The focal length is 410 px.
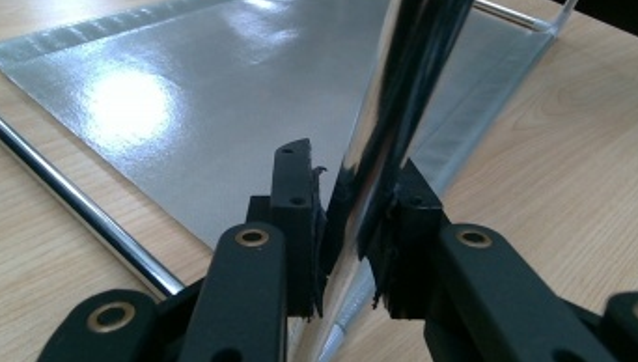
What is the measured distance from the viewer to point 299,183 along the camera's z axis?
87mm

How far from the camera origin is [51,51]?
10.16 inches

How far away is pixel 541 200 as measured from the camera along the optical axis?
0.798ft

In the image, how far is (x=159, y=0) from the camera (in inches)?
13.32

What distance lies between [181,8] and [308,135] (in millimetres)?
186

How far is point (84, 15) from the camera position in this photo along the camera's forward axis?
0.300 m

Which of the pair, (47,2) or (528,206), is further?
(47,2)

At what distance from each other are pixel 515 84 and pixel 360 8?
6.59 inches

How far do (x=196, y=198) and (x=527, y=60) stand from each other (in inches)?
13.51

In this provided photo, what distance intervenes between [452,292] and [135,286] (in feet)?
0.435

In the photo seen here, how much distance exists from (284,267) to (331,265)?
0.090 feet

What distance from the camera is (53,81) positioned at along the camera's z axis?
237 millimetres

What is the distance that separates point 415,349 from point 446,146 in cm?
14.1

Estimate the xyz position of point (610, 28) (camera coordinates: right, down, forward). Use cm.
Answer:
(36.3, -19.0, 51.7)

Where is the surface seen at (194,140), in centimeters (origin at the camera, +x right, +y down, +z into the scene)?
(-7.0, -2.3, 22.4)

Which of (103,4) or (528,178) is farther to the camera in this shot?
(103,4)

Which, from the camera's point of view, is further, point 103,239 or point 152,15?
point 152,15

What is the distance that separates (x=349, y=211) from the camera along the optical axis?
0.279 feet

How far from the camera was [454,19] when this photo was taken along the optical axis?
0.063 m

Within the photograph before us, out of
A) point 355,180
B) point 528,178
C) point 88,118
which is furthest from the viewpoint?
point 528,178

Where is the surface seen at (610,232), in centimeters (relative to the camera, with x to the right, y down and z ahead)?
(16.2, 2.8, 23.4)

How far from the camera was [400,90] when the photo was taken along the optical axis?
0.069 m

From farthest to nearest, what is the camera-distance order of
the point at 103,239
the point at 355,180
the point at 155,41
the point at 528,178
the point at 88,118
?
1. the point at 155,41
2. the point at 528,178
3. the point at 88,118
4. the point at 103,239
5. the point at 355,180
